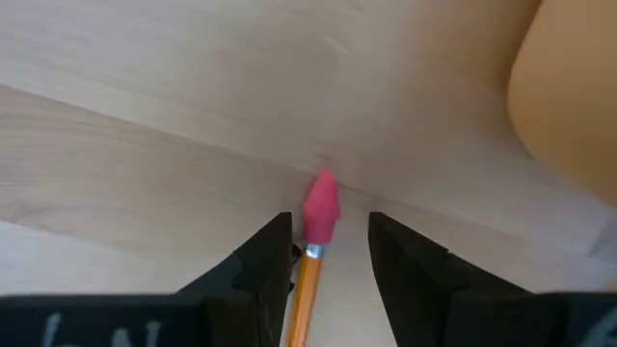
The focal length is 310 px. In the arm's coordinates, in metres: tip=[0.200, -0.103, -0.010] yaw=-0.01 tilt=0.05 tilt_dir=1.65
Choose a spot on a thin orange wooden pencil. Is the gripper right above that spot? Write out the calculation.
Thin orange wooden pencil: at (310, 270)
Going straight down, the gripper lands at: (339, 223)
Error right in the picture ≈ -0.010 m
Error up in the picture ≈ -0.018 m
Picture right, in the arm's axes = (cos(yaw), sin(yaw)) = (cos(-0.01), sin(-0.01)) = (1.000, -0.010)
Picture up, in the arm's axes = (-sin(yaw), cos(yaw)) = (0.010, 1.000)
Move = error right · picture right + error up · picture up = -0.010 · (1.000, -0.010) + (-0.018) · (0.010, 1.000) = (-0.010, -0.018) m
New position = tip + move = (0.200, -0.103) + (-0.010, -0.018) = (0.190, -0.121) m
Distance to move = √((-0.010)² + (-0.018)²) = 0.021 m
Lined up (within 0.02 m)? 0.021 ≥ 0.02, so no
